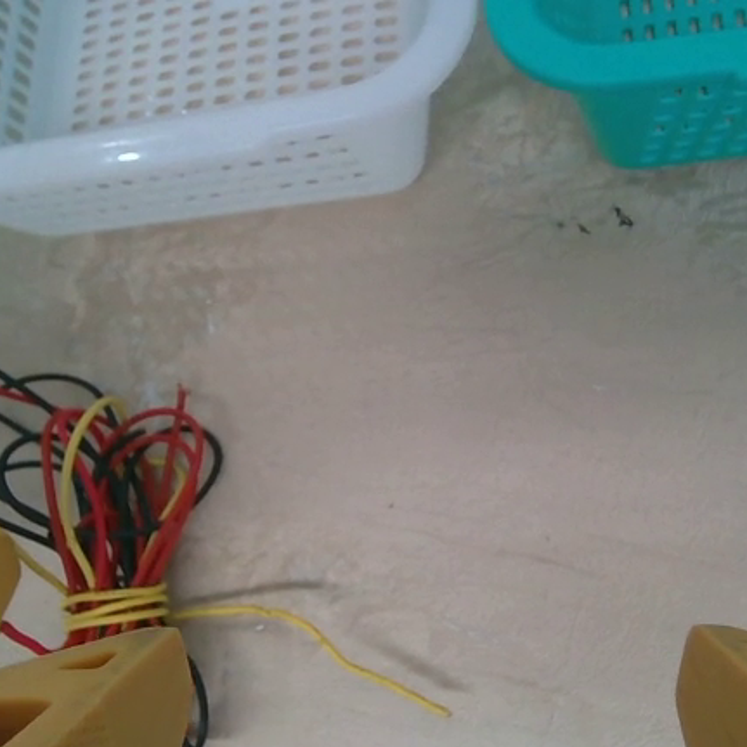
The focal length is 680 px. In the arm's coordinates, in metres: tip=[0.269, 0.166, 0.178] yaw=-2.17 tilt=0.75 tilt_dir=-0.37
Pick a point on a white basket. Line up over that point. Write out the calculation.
White basket: pixel (44, 116)
Where the gripper would land: (528, 618)
Offset right in the picture ≈ -0.230 m
Offset up in the picture ≈ 0.236 m
Picture right, in the arm's axes = (cos(yaw), sin(yaw)) = (cos(-2.17), sin(-2.17)) = (-0.564, -0.826)
Picture up, in the arm's axes = (-sin(yaw), cos(yaw)) = (0.826, -0.564)
Move = offset right × picture right + offset up × picture up = -0.230 × (-0.564, -0.826) + 0.236 × (0.826, -0.564) = (0.325, 0.057) m
Target = tip + move = (0.269, 0.166) + (0.325, 0.057) = (0.594, 0.223) m
Length of the move = √(0.325² + 0.057²) = 0.330 m
Lined up to begin with (within 0.02 m)? 0.330 ≥ 0.02, so no
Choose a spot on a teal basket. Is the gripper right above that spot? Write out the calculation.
Teal basket: pixel (680, 82)
Where the gripper would land: (528, 618)
Offset right in the picture ≈ 0.051 m
Offset up in the picture ≈ 0.135 m
Picture right, in the arm's axes = (cos(yaw), sin(yaw)) = (cos(-2.17), sin(-2.17)) = (-0.564, -0.826)
Picture up, in the arm's axes = (-sin(yaw), cos(yaw)) = (0.826, -0.564)
Move = offset right × picture right + offset up × picture up = 0.051 × (-0.564, -0.826) + 0.135 × (0.826, -0.564) = (0.083, -0.118) m
Target = tip + move = (0.269, 0.166) + (0.083, -0.118) = (0.352, 0.048) m
Length of the move = √(0.083² + (-0.118)²) = 0.144 m
Lined up (within 0.02 m)? 0.144 ≥ 0.02, so no
